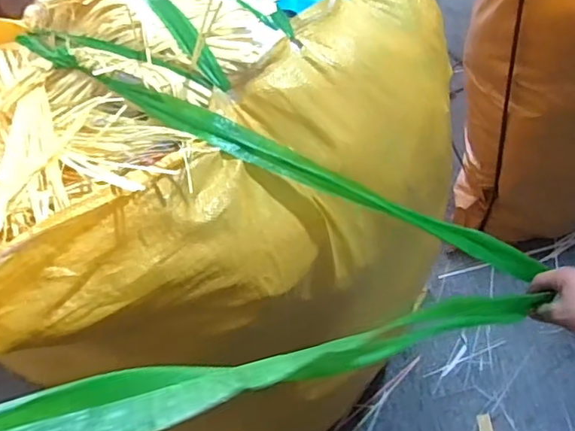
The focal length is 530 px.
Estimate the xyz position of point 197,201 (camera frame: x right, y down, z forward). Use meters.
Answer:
(-0.088, -0.018, 0.586)

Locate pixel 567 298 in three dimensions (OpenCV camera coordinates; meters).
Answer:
(0.329, 0.100, 0.593)

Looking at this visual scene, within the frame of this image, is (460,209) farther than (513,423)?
Yes

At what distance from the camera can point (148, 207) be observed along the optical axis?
1.835ft

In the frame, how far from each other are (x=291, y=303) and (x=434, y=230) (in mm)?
212

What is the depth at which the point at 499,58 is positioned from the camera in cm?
118.2

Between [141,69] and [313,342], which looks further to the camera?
[313,342]

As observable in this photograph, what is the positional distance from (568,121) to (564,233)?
1.370 ft

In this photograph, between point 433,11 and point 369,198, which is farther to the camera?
point 433,11

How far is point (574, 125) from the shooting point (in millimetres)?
1379

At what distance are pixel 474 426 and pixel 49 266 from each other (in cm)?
122.9

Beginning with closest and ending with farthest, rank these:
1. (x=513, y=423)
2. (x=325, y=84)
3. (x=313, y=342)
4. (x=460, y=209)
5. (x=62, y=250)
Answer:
(x=62, y=250)
(x=325, y=84)
(x=313, y=342)
(x=513, y=423)
(x=460, y=209)

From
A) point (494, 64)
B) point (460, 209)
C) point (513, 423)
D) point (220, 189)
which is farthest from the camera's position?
point (460, 209)

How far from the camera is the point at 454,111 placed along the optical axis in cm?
200.3

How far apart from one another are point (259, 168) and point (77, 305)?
0.220 metres

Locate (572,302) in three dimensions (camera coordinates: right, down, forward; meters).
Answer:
(0.331, 0.103, 0.585)

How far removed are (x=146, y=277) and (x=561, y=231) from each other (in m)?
1.456

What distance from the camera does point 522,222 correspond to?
1.623 m

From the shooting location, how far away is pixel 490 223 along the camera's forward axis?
1.657 meters

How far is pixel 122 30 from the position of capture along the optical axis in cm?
65.0

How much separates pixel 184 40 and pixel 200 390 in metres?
0.401

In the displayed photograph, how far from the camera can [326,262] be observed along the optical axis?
731 mm

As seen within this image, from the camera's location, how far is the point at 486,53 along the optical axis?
123.2 cm
